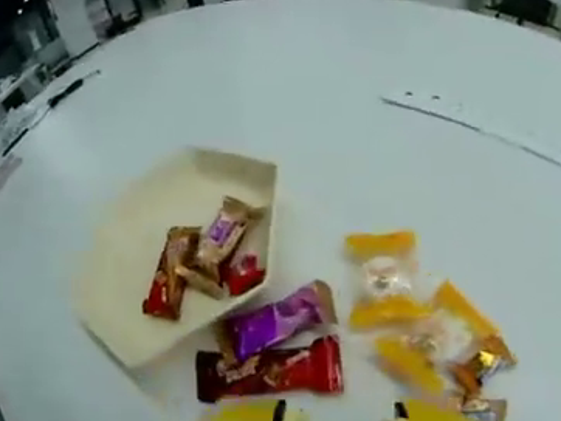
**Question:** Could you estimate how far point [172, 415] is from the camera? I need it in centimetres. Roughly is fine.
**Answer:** Approximately 19 centimetres.

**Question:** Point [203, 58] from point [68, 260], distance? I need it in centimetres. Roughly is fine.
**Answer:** Approximately 50 centimetres.

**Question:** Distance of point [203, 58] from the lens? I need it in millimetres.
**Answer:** Approximately 638 millimetres.

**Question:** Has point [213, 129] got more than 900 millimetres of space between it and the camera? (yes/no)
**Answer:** No.

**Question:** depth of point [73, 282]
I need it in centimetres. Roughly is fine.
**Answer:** Approximately 30 centimetres.

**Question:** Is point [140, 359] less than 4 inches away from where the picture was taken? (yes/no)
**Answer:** No.

